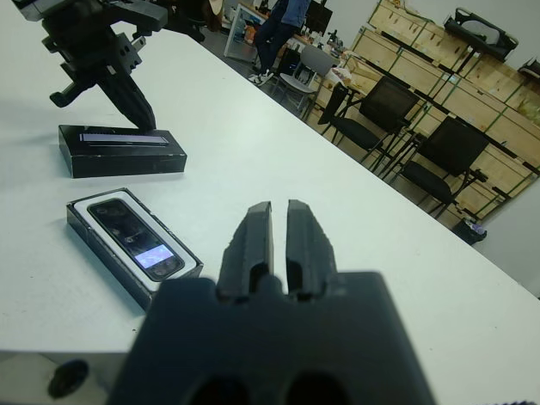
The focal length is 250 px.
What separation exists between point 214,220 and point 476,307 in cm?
41.1

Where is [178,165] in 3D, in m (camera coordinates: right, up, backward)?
(-0.110, 0.044, -0.312)

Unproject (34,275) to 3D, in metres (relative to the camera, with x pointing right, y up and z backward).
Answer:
(-0.159, -0.050, -0.172)

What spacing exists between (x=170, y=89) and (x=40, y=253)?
39.6 centimetres

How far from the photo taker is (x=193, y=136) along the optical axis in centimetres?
39.8

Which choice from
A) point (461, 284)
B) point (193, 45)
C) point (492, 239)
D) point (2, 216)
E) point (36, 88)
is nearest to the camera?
point (2, 216)

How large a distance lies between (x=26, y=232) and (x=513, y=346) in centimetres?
57.8

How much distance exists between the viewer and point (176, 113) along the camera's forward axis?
43.4cm

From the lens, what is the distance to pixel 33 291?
0.539ft

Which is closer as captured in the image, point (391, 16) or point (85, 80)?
point (85, 80)

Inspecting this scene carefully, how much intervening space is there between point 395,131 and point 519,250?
149.0cm

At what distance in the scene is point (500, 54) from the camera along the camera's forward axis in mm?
2010

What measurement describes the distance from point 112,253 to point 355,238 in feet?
0.997

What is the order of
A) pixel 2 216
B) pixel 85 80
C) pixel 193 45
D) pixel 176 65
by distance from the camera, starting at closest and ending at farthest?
pixel 2 216
pixel 85 80
pixel 176 65
pixel 193 45

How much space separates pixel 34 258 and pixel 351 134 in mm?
2287

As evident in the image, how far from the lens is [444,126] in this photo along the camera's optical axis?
2.205m

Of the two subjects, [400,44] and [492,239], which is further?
[400,44]

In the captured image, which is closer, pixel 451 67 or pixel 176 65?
pixel 176 65

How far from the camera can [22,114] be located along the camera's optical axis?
28.3cm

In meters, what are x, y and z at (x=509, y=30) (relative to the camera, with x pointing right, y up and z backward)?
(2.013, 1.452, -2.068)

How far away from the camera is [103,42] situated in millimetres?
254

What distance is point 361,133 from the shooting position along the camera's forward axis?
89.73 inches

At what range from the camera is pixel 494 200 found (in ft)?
7.275
